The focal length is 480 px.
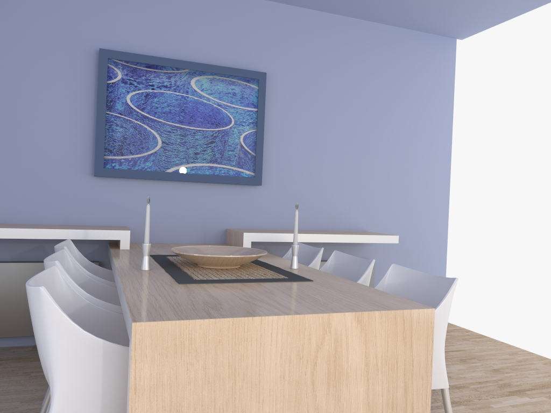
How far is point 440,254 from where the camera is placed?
454 centimetres

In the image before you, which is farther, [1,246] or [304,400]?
[1,246]

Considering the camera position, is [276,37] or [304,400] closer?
[304,400]

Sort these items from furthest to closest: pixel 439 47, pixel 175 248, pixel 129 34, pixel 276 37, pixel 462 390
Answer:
pixel 439 47, pixel 276 37, pixel 129 34, pixel 462 390, pixel 175 248

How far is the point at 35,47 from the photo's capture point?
10.8 ft

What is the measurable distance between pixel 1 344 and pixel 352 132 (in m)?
3.13

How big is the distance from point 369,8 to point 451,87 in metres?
1.19

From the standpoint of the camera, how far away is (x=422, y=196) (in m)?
4.45

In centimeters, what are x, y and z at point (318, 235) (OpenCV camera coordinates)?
(32, 22, 356)

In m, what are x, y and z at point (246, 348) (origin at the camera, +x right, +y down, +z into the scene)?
(-0.08, 0.42, 1.40)

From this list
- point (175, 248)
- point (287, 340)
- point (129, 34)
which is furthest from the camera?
point (129, 34)

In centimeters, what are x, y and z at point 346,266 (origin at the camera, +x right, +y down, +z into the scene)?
(41, 35, 276)

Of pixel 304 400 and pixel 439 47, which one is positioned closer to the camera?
pixel 304 400

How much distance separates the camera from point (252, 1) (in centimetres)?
382

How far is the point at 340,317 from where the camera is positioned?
151cm

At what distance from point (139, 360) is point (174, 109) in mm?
2558

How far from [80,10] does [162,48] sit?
1.98ft

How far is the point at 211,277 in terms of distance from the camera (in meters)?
2.10

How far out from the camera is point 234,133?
3722 mm

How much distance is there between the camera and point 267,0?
3.86 metres

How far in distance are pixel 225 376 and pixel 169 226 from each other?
2.37 metres

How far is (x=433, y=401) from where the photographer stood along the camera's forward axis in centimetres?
263

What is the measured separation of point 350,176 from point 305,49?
1137 millimetres
